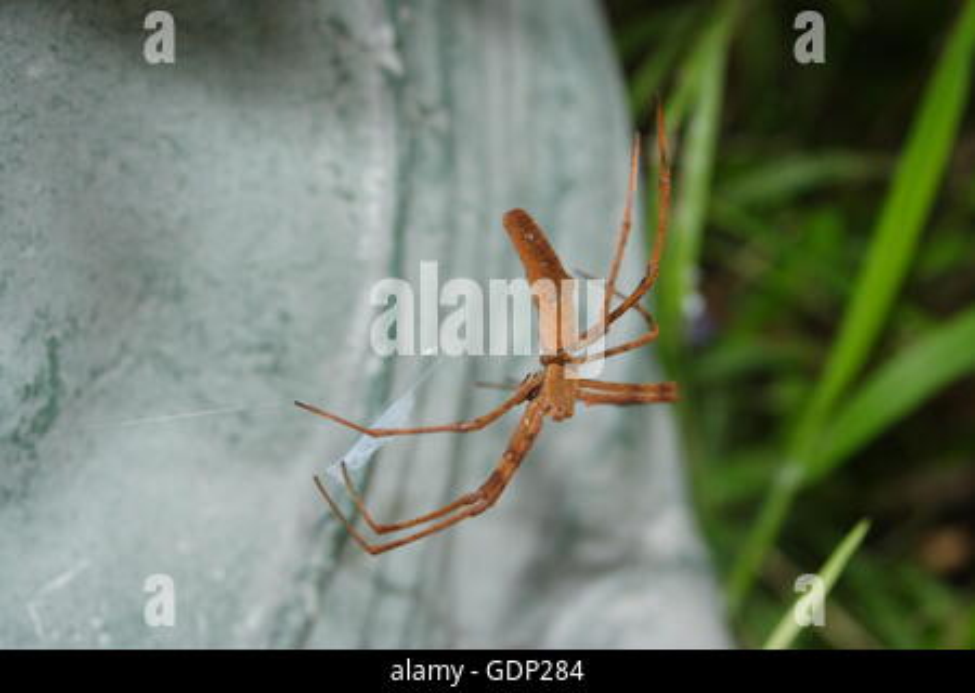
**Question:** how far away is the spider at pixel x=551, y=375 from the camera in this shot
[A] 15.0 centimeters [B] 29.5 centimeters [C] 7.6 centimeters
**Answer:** A

